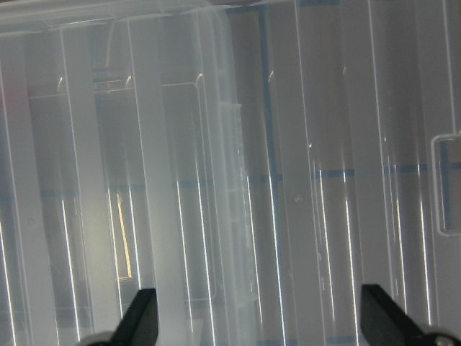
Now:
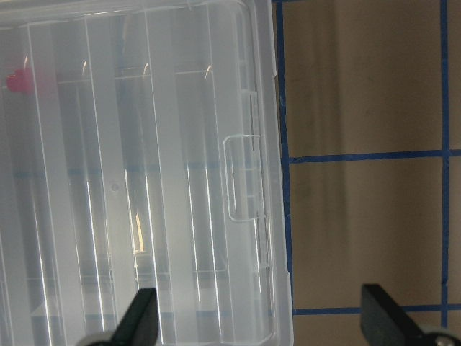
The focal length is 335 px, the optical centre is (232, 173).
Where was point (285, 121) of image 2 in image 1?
[273, 135]
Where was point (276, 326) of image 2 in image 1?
out of view
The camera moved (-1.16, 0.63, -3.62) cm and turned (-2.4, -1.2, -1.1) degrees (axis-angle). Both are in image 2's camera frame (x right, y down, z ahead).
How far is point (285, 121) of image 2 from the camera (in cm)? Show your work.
Match in image 1: (273, 135)
Lens distortion: small
With the camera's turn undone = (273, 135) rotated by (2.4, 1.2, 1.1) degrees = (281, 121)
Shift in x = 281 − 285 = -4 px, too small to triangulate
Depth ≈ 50.7 cm
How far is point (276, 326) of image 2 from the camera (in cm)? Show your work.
Match in image 1: out of view, so can't triangulate
Depth ≈ 37.7 cm
